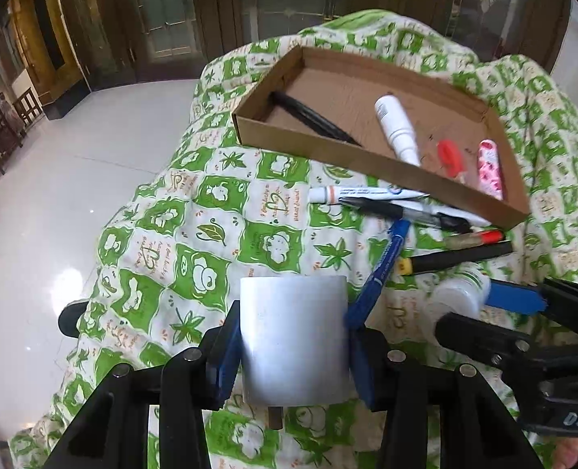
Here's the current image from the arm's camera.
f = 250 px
the white bottle at x=396, y=126 distance from pixel x=463, y=200 (cm) ... 9.4
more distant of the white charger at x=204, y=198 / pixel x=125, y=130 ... no white charger visible
pink rose tube (x, y) ... x=491, y=167
pixel x=271, y=249 depth from viewpoint (cm) ... 17.5
pixel of the cardboard tray ... x=337, y=155
